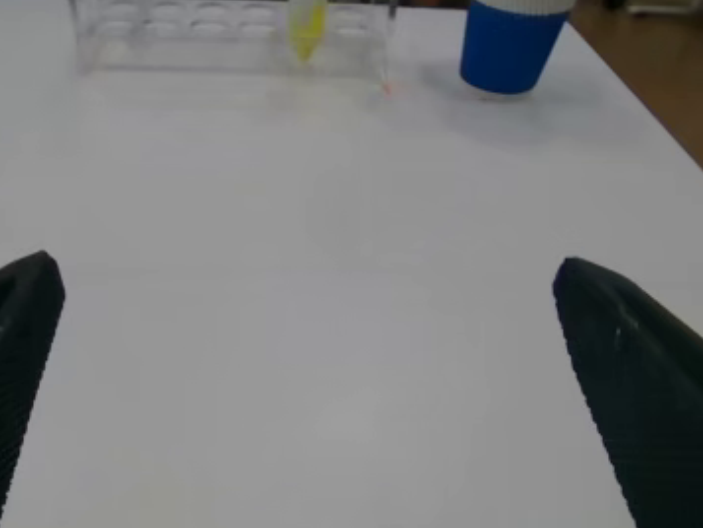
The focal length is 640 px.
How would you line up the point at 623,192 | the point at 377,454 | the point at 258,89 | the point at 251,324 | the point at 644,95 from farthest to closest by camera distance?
the point at 644,95 → the point at 258,89 → the point at 623,192 → the point at 251,324 → the point at 377,454

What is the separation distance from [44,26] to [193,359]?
41.3 centimetres

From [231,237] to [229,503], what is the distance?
0.528ft

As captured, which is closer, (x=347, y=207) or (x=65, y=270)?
(x=65, y=270)

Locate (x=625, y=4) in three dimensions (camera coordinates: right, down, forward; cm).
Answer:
(115.4, -110.3, 298.7)

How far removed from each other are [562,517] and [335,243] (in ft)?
0.58

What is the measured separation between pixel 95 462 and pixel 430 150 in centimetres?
30.1

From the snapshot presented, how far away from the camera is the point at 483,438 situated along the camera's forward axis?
273mm

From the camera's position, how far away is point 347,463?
9.98 inches

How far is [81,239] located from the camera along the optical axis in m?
0.34

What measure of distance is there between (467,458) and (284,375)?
0.08 meters

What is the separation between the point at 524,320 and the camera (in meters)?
0.33

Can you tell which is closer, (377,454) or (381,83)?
(377,454)

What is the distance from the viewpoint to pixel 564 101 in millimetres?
522

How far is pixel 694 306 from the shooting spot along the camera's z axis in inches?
13.98

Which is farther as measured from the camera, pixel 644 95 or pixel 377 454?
pixel 644 95

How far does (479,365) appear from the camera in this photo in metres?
0.30

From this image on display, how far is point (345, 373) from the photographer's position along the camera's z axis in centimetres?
28.9

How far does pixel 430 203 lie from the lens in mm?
399

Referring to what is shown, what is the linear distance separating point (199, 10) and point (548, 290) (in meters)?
0.39

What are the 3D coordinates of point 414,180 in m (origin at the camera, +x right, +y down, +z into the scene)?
(0.038, -0.052, 0.417)

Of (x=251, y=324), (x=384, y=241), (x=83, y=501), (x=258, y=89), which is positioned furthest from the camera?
(x=258, y=89)

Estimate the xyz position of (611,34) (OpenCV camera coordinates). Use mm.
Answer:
(1008, -899, 2735)
